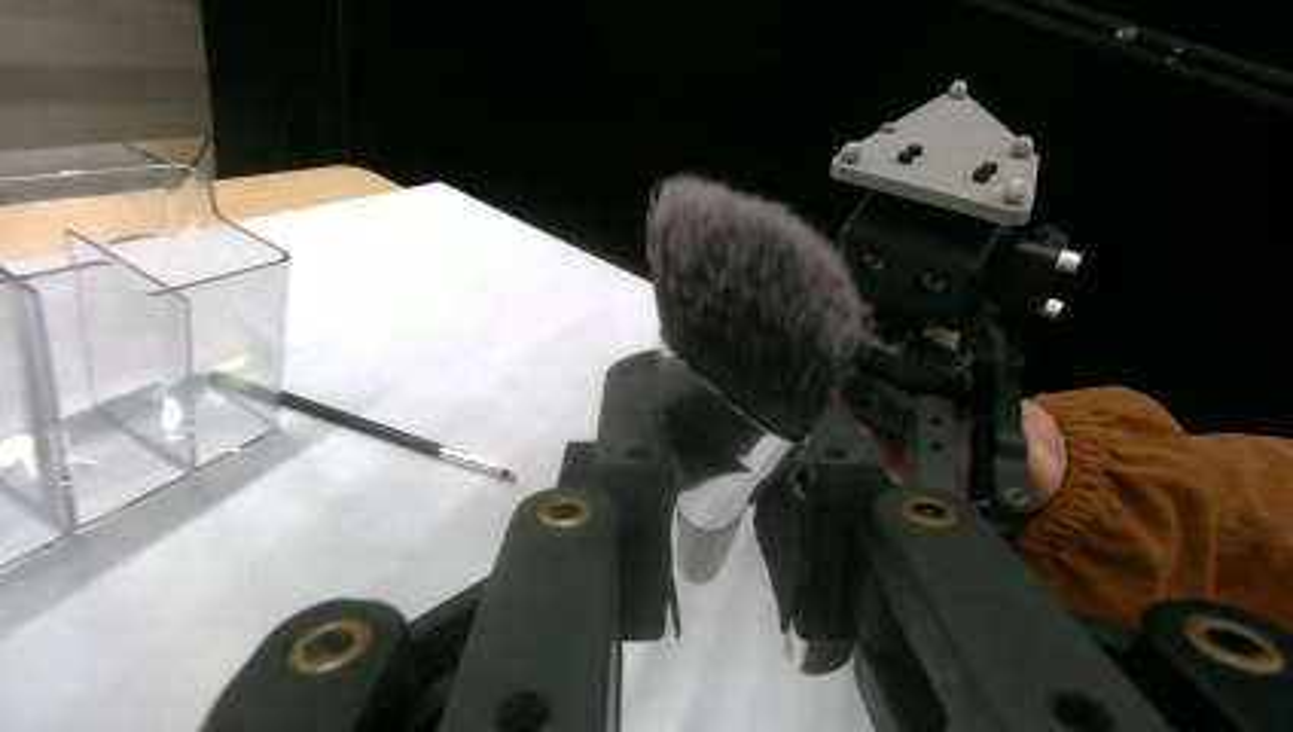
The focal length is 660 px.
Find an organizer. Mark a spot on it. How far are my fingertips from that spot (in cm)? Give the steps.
Where the fingertips would meet: at (707, 405), depth ≈ 11.2 cm
Organizer: at (141, 285), depth ≈ 20.3 cm
Forward = object depth - fingertip depth = 20.3 - 11.2 = 9.1 cm
Right of the fingertips ≈ -16.6 cm
Down from the fingertips ≈ -3.2 cm
Total distance = √(forward² + right² + down²) = √(9.1² + (-16.6)² + (-3.2)²) = 19.2 cm
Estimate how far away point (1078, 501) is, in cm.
26.2
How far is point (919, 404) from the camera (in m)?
0.200
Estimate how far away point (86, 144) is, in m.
1.292
